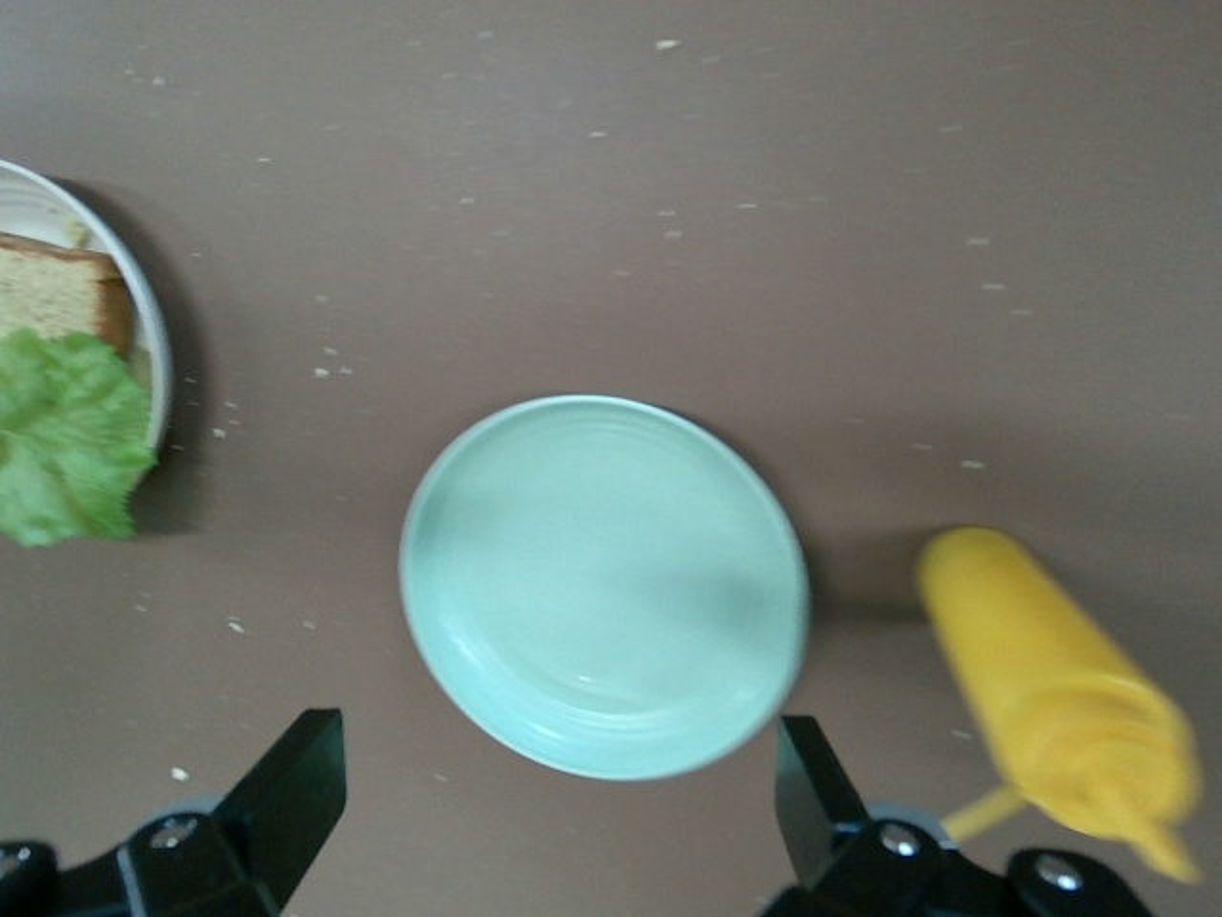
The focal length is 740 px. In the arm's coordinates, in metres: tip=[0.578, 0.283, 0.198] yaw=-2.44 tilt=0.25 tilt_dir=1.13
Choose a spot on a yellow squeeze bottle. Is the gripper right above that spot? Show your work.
Yellow squeeze bottle: pixel (1089, 740)
Going straight down, the gripper lands at: (683, 497)
Error right in the picture: about 0.129 m
Error up in the picture: about -0.024 m
Picture right, in the arm's axes = (cos(yaw), sin(yaw)) = (cos(-2.44), sin(-2.44)) = (-0.764, -0.645)
Picture up, in the arm's axes = (-sin(yaw), cos(yaw)) = (0.645, -0.764)
Move = error right * picture right + error up * picture up = 0.129 * (-0.764, -0.645) + (-0.024) * (0.645, -0.764) = (-0.114, -0.065) m
New position = tip + move = (0.578, 0.283) + (-0.114, -0.065) = (0.464, 0.218) m
Distance to move = sqrt((-0.114)^2 + (-0.065)^2) = 0.131 m
Lined up (within 0.02 m)? 0.131 >= 0.02, so no
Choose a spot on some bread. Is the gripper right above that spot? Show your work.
Bread: pixel (58, 291)
Going straight down, the gripper lands at: (683, 497)
Error right in the picture: about -0.328 m
Error up in the picture: about 0.100 m
Picture right, in the arm's axes = (cos(yaw), sin(yaw)) = (cos(-2.44), sin(-2.44)) = (-0.764, -0.645)
Picture up, in the arm's axes = (-sin(yaw), cos(yaw)) = (0.645, -0.764)
Move = error right * picture right + error up * picture up = -0.328 * (-0.764, -0.645) + 0.100 * (0.645, -0.764) = (0.315, 0.135) m
New position = tip + move = (0.578, 0.283) + (0.315, 0.135) = (0.893, 0.418) m
Distance to move = sqrt(0.315^2 + 0.135^2) = 0.343 m
Lined up (within 0.02 m)? 0.343 >= 0.02, so no
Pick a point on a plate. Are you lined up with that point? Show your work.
Plate: pixel (604, 572)
Going straight down, the gripper lands at: (683, 497)
Error right in the picture: about -0.040 m
Error up in the picture: about -0.042 m
Picture right, in the arm's axes = (cos(yaw), sin(yaw)) = (cos(-2.44), sin(-2.44)) = (-0.764, -0.645)
Picture up, in the arm's axes = (-sin(yaw), cos(yaw)) = (0.645, -0.764)
Move = error right * picture right + error up * picture up = -0.040 * (-0.764, -0.645) + (-0.042) * (0.645, -0.764) = (0.003, 0.058) m
New position = tip + move = (0.578, 0.283) + (0.003, 0.058) = (0.581, 0.341) m
Distance to move = sqrt(0.003^2 + 0.058^2) = 0.058 m
Lined up (within 0.02 m)? 0.058 >= 0.02, so no
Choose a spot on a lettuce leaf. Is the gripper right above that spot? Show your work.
Lettuce leaf: pixel (73, 409)
Going straight down, the gripper lands at: (683, 497)
Error right in the picture: about -0.320 m
Error up in the picture: about 0.038 m
Picture right, in the arm's axes = (cos(yaw), sin(yaw)) = (cos(-2.44), sin(-2.44)) = (-0.764, -0.645)
Picture up, in the arm's axes = (-sin(yaw), cos(yaw)) = (0.645, -0.764)
Move = error right * picture right + error up * picture up = -0.320 * (-0.764, -0.645) + 0.038 * (0.645, -0.764) = (0.269, 0.177) m
New position = tip + move = (0.578, 0.283) + (0.269, 0.177) = (0.847, 0.460) m
Distance to move = sqrt(0.269^2 + 0.177^2) = 0.322 m
Lined up (within 0.02 m)? 0.322 >= 0.02, so no
